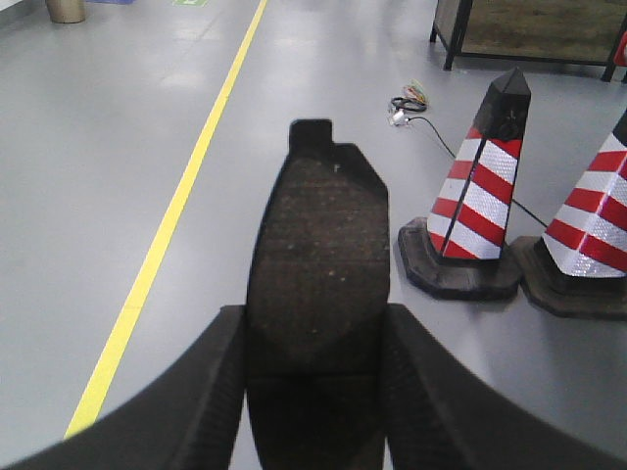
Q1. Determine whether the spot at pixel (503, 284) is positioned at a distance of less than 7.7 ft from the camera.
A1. yes

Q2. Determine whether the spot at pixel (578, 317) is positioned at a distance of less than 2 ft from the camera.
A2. no

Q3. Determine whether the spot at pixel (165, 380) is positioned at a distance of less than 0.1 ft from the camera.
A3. no

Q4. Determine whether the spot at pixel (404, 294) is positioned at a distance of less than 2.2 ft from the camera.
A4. no

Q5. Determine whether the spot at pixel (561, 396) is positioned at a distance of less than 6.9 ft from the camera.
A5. yes

